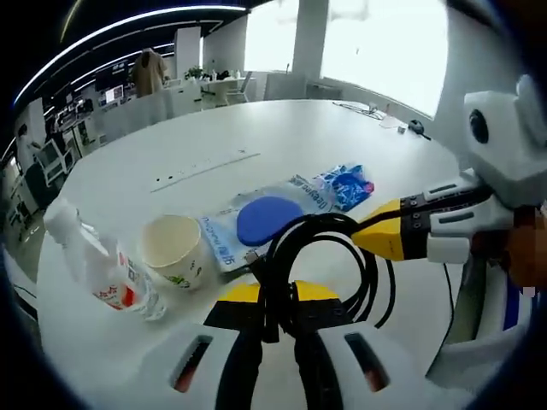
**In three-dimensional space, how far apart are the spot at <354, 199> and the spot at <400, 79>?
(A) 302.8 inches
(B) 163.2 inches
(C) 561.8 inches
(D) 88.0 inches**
(D)

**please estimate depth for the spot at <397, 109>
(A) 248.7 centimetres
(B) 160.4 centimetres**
(B)

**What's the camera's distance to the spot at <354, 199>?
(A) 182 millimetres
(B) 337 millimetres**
(B)

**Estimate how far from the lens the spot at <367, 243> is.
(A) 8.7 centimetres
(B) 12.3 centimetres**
(B)

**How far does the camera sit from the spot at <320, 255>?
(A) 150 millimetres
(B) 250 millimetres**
(B)

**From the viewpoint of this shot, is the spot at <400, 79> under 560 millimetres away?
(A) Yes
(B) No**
(B)

